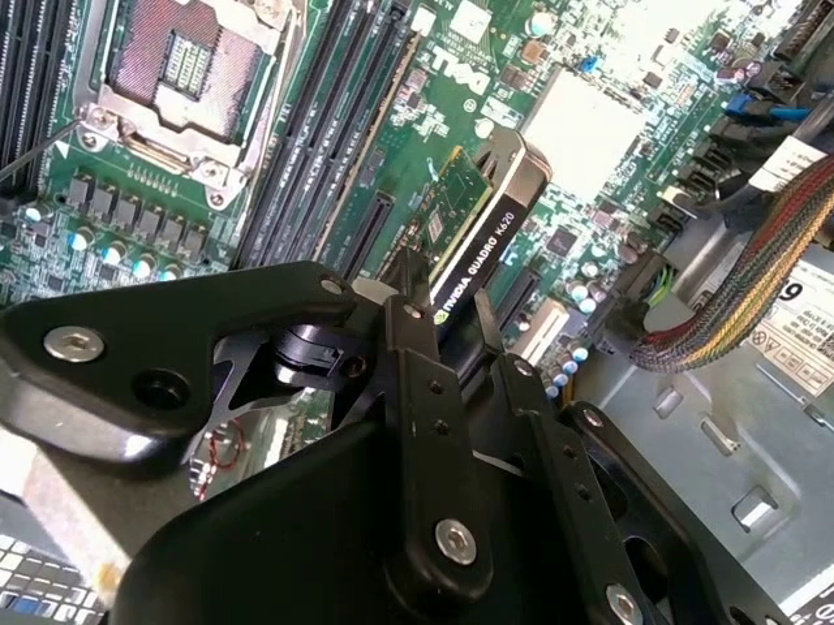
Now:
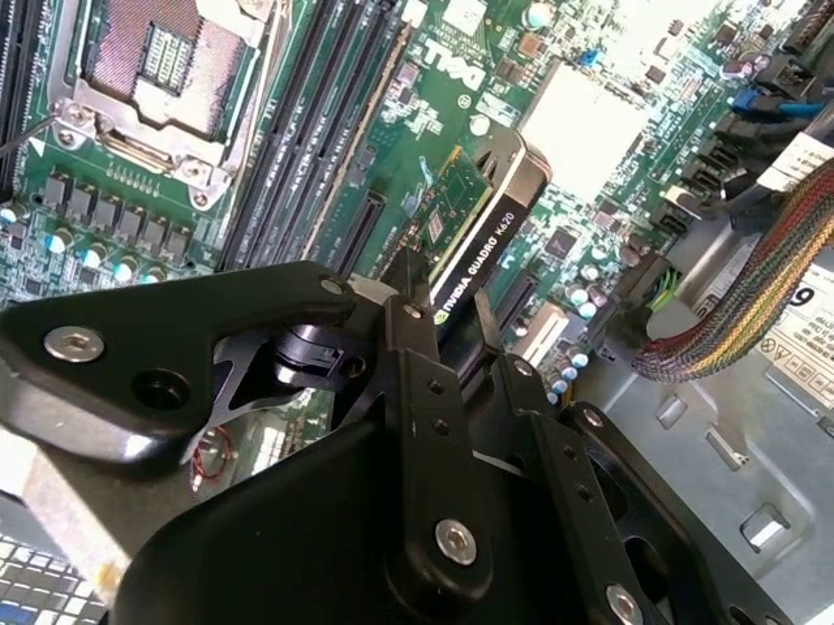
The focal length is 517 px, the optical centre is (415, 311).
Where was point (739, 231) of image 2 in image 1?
[732, 229]
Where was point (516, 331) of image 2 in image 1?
[519, 326]
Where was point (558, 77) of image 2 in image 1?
[559, 82]
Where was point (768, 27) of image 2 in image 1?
[759, 35]
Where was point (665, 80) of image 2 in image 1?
[661, 85]
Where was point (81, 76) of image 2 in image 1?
[105, 81]
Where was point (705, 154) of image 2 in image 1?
[700, 156]
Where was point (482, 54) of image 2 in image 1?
[487, 60]
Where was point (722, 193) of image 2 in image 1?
[716, 193]
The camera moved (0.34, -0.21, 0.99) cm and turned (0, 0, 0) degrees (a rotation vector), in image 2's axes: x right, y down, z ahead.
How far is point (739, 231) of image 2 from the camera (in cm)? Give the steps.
Match in image 1: (732, 229)
Lens distortion: small
Corrected for the turn = (732, 229) rotated by (0, 0, 0) degrees = (732, 229)
Parallax in x = 732 - 739 = -7 px, too small to triangulate
Depth by eye ≈ 21.2 cm
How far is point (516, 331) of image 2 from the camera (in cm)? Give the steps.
Match in image 1: (519, 326)
Lens distortion: small
Corrected for the turn = (519, 326) rotated by (0, 0, 0) degrees = (519, 326)
Parallax in y = 326 - 331 = -5 px, too small to triangulate
Depth by eye ≈ 25.3 cm
